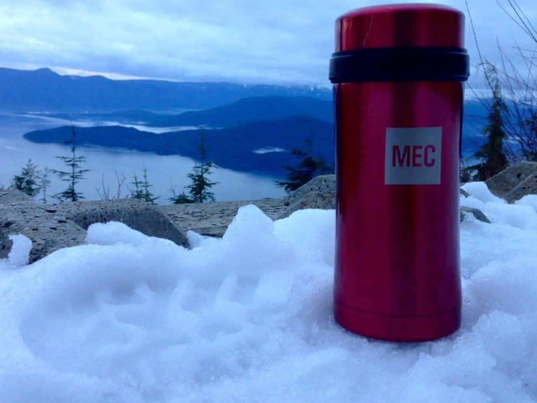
### Tell me the distance between the camera and the thermos lid near column 400, row 44. Roughly is fine.
~43 cm

### Estimate how far from the lens pixel column 418, row 95 is. Roughly is fine.
~44 cm

### Distance of the white label from camera < 80 cm? Yes or no?
Yes

